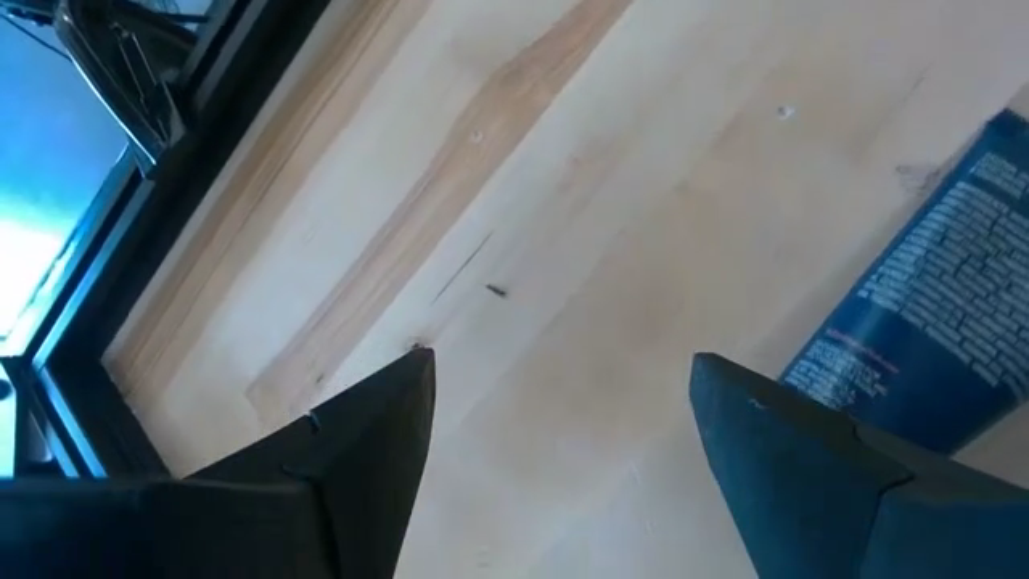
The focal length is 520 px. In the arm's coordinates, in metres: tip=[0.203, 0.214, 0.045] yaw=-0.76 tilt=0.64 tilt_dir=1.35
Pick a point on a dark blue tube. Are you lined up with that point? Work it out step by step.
Dark blue tube: pixel (912, 361)
Going straight down, the gripper lands at: (602, 386)
Gap right in the image ~ 0.067 m
Gap up in the image ~ 0.004 m
Image right, in the arm's axes = (cos(yaw), sin(yaw)) = (cos(-0.76), sin(-0.76)) = (0.725, -0.689)
Image up, in the arm's axes = (-sin(yaw), cos(yaw)) = (0.689, 0.725)
Move = gap right * image right + gap up * image up = 0.067 * (0.725, -0.689) + 0.004 * (0.689, 0.725) = (0.051, -0.043) m
Target = tip + move = (0.203, 0.214) + (0.051, -0.043) = (0.254, 0.171) m
Length of the move = sqrt(0.051**2 + (-0.043)**2) = 0.067 m
Lined up (within 0.02 m)? 0.067 >= 0.02, so no
